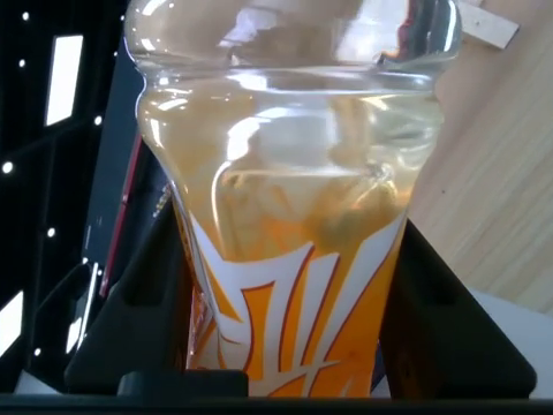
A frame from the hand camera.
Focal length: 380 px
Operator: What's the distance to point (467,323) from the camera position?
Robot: 3.1 in
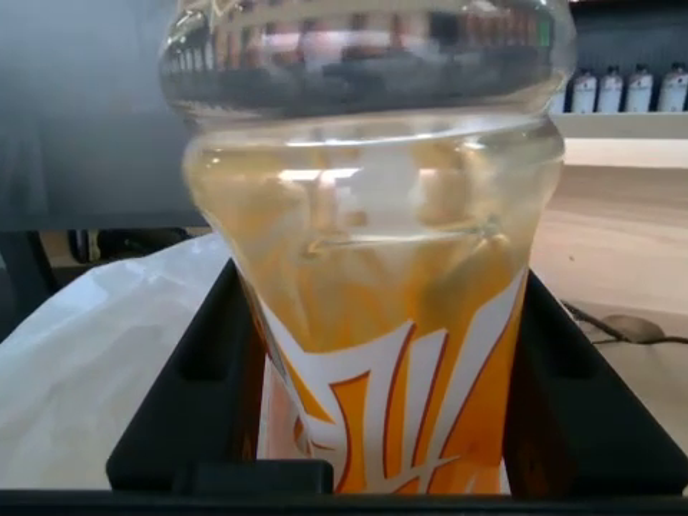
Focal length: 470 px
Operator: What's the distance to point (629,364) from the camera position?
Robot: 14.6 in
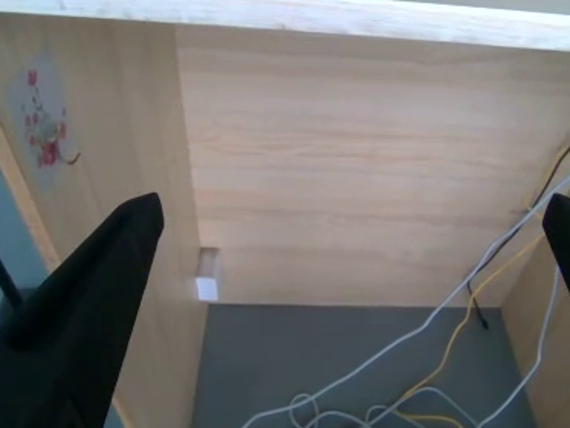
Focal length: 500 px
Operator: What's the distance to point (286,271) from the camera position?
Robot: 45.3 in
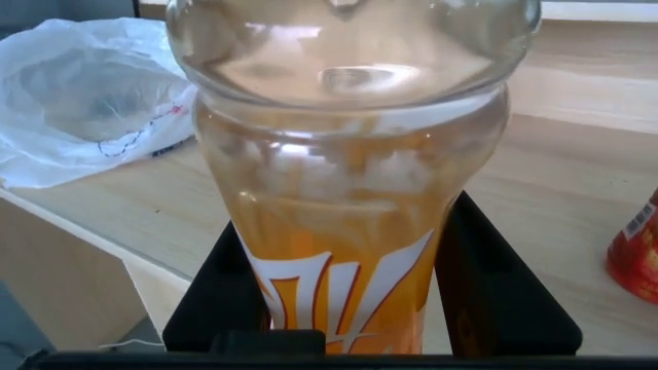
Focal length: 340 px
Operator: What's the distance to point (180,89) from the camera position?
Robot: 24.4 in
